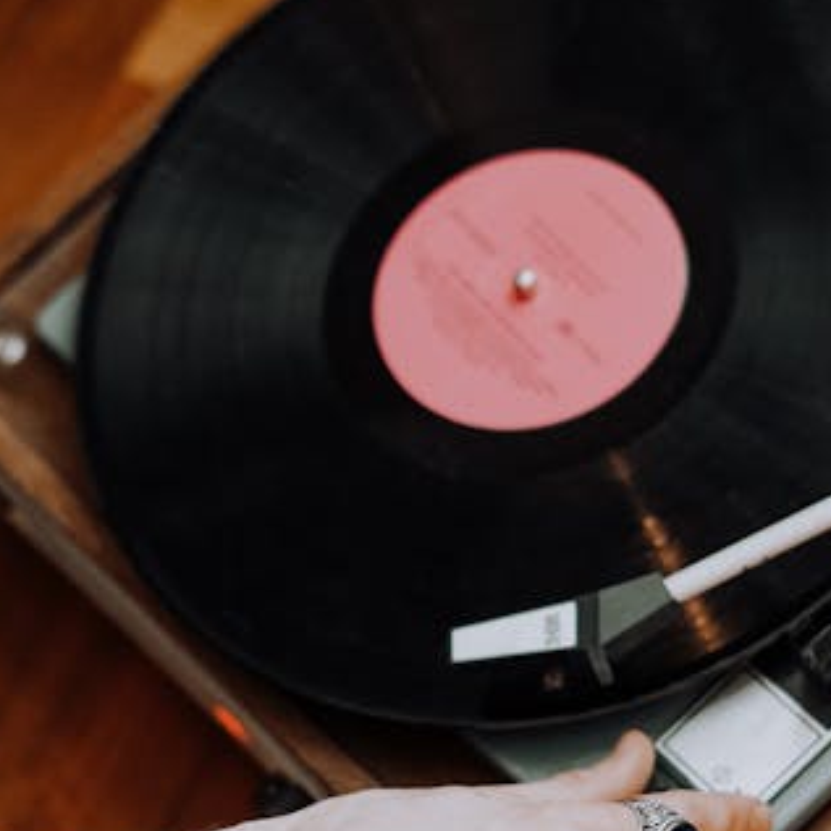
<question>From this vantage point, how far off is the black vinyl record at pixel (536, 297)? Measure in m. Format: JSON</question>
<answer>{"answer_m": 1.157}</answer>
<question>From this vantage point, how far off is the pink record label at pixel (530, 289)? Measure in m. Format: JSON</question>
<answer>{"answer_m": 1.151}</answer>
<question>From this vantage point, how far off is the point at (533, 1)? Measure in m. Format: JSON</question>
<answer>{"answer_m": 1.197}</answer>
